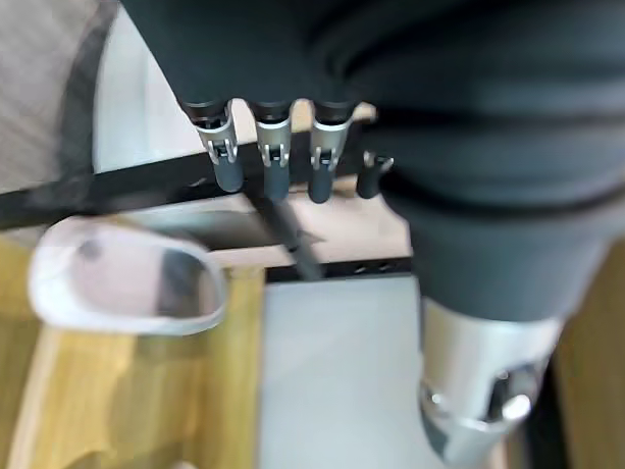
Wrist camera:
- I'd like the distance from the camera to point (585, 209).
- 0.055 m
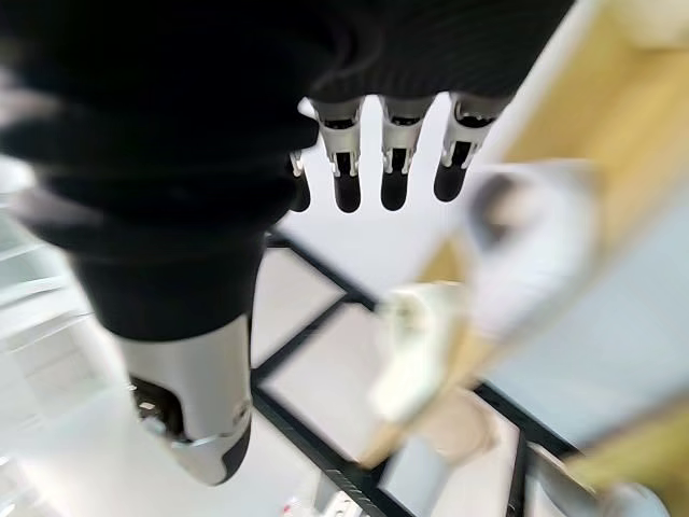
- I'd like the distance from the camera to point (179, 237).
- 0.053 m
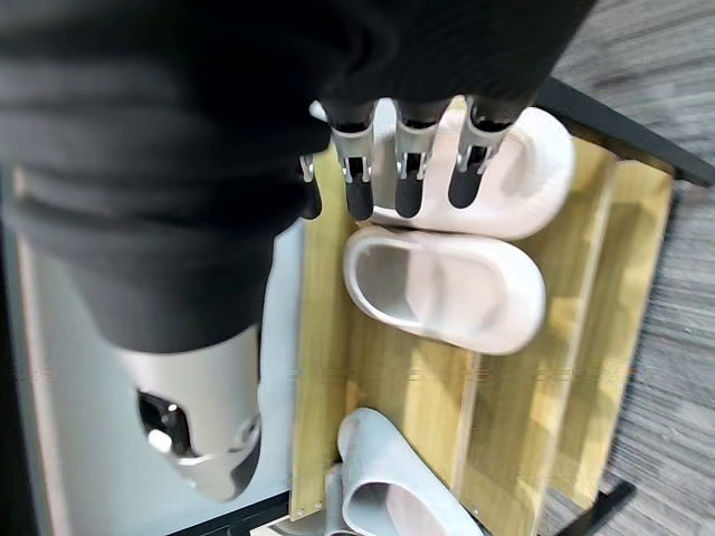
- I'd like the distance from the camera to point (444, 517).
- 0.309 m
